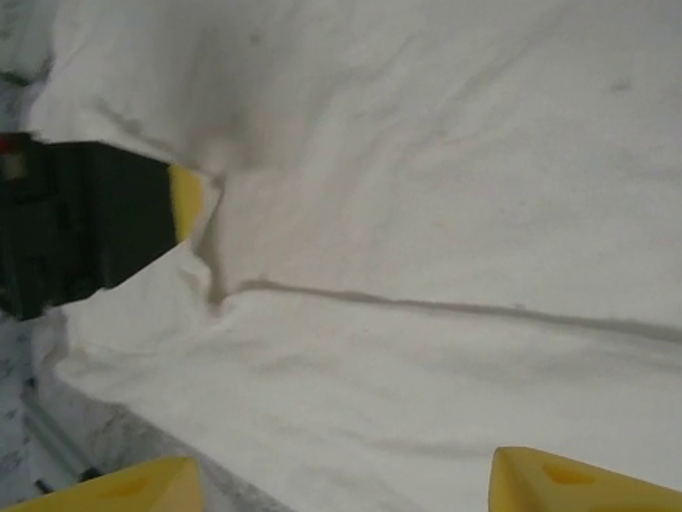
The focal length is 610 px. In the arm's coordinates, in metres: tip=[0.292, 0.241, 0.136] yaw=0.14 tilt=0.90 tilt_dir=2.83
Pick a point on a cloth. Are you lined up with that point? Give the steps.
Cloth: at (502, 124)
Going straight down, the gripper lands at: (657, 342)
Gap right in the image ≈ -0.049 m
Gap up in the image ≈ 0.066 m
Image right, in the arm's axes = (cos(yaw), sin(yaw)) = (cos(0.14), sin(0.14)) = (0.990, 0.140)
Image up, in the arm's axes = (-sin(yaw), cos(yaw)) = (-0.140, 0.990)
Move = gap right × image right + gap up × image up = -0.049 × (0.990, 0.140) + 0.066 × (-0.140, 0.990) = (-0.058, 0.058) m
Target = tip + move = (0.292, 0.241) + (-0.058, 0.058) = (0.234, 0.299) m
Distance to move = √((-0.058)² + 0.058²) = 0.082 m
Lined up (within 0.02 m)? 0.082 ≥ 0.02, so no
